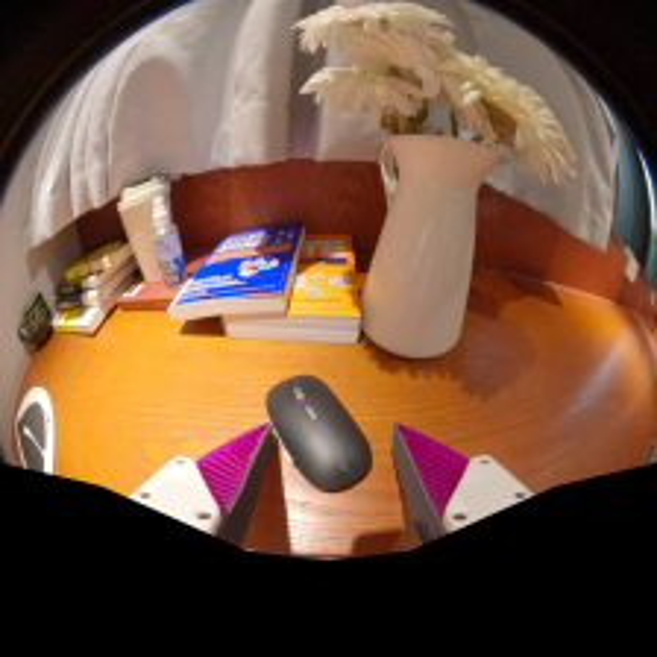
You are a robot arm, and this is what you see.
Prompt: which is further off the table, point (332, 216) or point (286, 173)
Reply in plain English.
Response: It's point (286, 173).

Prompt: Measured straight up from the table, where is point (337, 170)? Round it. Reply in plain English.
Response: Its height is 15 cm.

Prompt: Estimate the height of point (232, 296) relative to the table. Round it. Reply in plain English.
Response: Its height is 6 cm.

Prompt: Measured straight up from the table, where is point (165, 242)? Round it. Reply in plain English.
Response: It's 10 cm up.

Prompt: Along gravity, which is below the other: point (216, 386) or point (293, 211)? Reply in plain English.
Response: Point (216, 386) is lower.

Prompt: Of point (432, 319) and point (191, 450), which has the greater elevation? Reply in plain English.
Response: Point (432, 319) is higher.

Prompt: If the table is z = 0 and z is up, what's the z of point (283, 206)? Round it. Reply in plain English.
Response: Its height is 9 cm.

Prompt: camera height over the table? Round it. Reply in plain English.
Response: The camera is at 20 cm.

